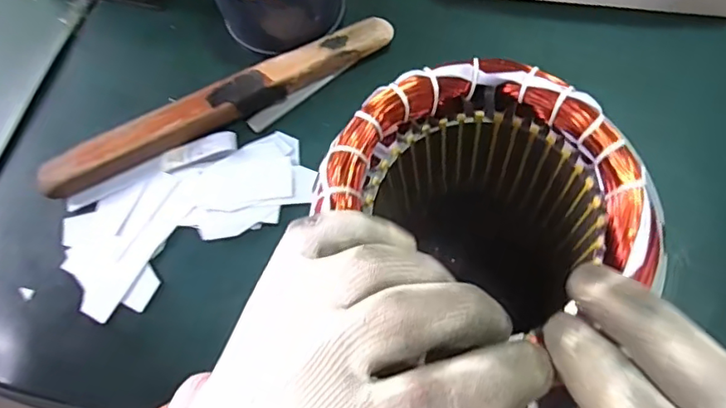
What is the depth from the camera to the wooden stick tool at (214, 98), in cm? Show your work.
Opposite edges: (39, 185), (393, 28)
True size parallel to the image plane ≈ 29.6 cm
Size in the image = sqrt((393 - 39)^2 + (185 - 28)^2) = 387 px
Focal length ≈ 560 px
Distance = focal length * true size / size in the image = 560 * 29.6 / 387 = 42.8 cm
